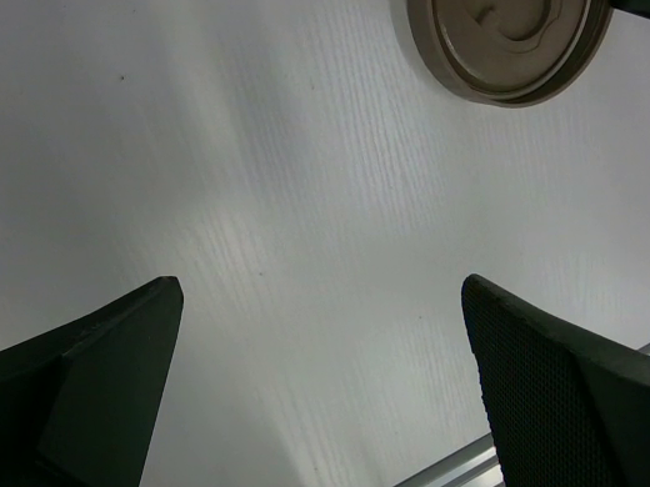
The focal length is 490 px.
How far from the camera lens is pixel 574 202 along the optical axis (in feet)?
1.033

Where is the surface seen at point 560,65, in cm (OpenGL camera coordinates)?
(13.1, 9.9, -26.8)

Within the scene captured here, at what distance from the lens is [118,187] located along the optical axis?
8.40 inches

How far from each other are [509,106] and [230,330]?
0.623 ft

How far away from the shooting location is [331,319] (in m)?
0.277

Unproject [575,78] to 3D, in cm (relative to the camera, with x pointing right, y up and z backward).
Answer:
(13.7, 9.1, -26.5)

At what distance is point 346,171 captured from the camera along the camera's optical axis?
251mm

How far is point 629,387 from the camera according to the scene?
0.069m

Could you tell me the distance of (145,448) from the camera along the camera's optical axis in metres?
0.124

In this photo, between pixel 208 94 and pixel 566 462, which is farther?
pixel 208 94

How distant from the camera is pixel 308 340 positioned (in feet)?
0.904

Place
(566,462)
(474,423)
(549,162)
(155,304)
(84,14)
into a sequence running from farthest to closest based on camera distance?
(474,423), (549,162), (84,14), (155,304), (566,462)

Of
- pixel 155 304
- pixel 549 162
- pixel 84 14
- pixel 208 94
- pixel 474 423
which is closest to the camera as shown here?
pixel 155 304

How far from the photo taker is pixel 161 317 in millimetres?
133

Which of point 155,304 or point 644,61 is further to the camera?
point 644,61

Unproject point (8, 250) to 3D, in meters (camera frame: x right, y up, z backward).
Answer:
(-0.136, -0.003, -0.205)

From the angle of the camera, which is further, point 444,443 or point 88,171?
point 444,443

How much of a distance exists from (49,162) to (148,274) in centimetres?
6.5

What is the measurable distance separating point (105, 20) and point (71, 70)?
24mm

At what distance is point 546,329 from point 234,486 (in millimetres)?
248

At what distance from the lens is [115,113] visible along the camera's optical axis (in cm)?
20.3

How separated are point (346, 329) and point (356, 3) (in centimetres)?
17.2

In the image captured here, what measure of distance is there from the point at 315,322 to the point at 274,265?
0.044 metres
